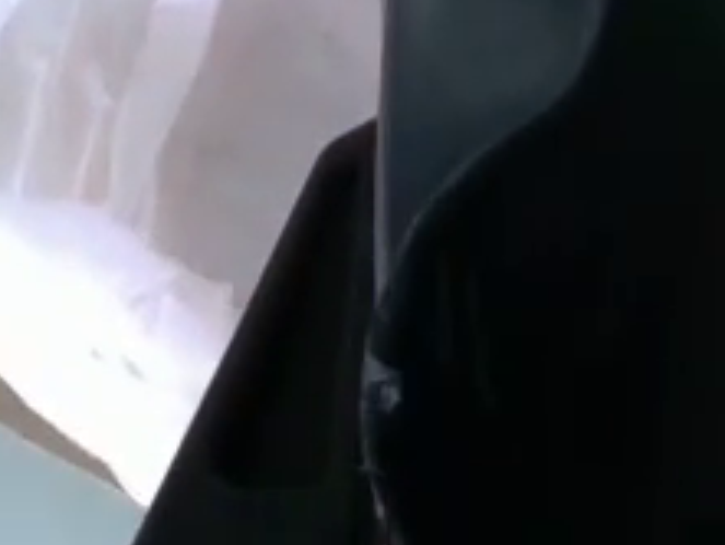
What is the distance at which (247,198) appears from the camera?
1.382 ft

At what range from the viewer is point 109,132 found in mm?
427

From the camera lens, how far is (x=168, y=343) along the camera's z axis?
39.1 cm

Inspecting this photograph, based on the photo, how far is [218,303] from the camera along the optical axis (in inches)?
16.29

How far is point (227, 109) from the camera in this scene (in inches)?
16.74

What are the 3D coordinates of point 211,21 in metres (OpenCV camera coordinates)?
(-0.057, -0.098, 0.424)

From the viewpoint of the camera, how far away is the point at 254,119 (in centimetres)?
42.2

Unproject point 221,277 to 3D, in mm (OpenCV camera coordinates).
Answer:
(-52, 1, 421)

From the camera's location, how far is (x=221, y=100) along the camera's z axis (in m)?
0.43

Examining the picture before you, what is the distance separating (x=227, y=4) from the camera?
1.383 feet

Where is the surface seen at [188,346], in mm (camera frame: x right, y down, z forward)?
(-60, 26, 392)

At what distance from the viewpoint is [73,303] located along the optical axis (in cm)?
39.0
